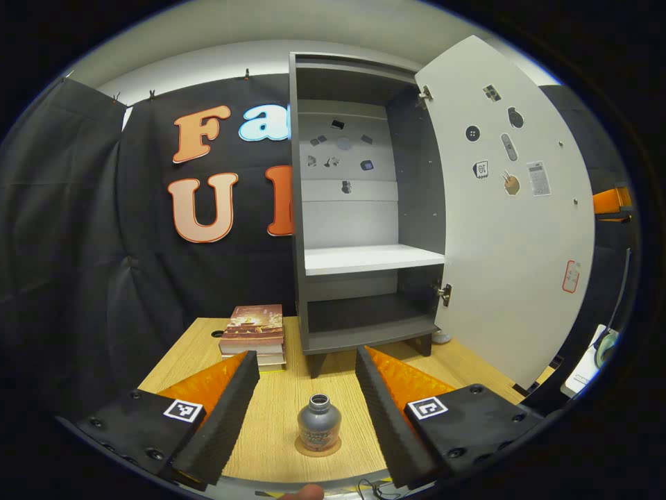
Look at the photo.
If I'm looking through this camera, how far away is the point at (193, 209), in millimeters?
763
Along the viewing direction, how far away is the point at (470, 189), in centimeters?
38.0
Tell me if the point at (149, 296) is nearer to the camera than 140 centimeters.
yes
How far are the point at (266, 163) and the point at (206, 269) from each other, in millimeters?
556
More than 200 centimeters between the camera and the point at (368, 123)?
no
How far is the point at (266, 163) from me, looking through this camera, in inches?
32.4
